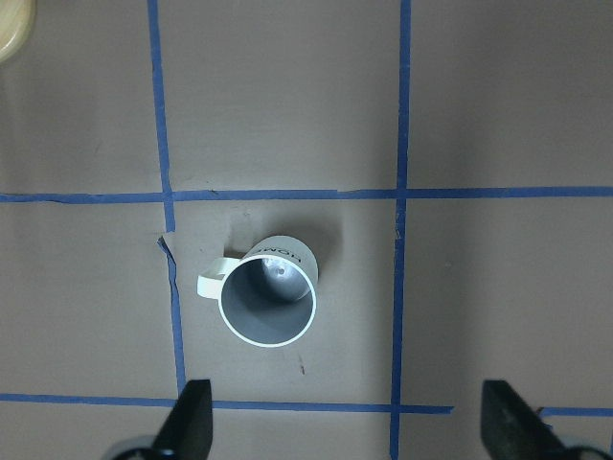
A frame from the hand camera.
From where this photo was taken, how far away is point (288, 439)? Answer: Roughly 508 mm
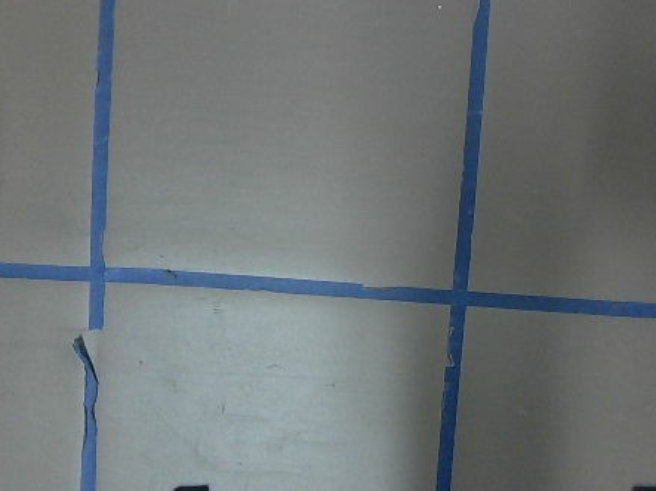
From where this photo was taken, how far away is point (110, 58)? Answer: Roughly 455 mm
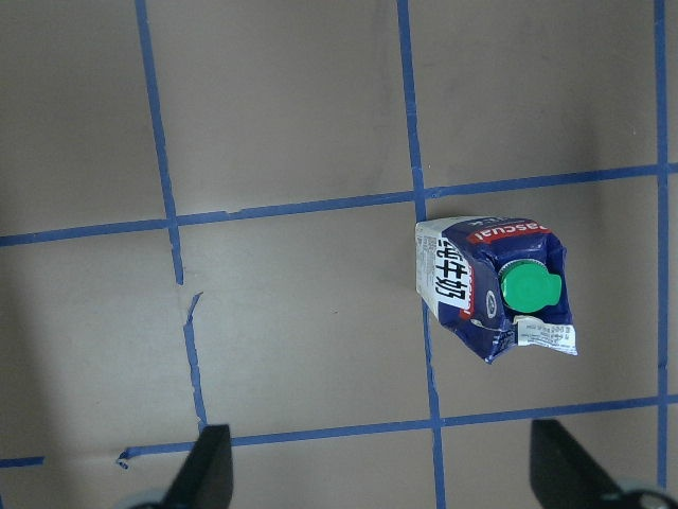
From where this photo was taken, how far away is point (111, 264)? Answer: Roughly 493 mm
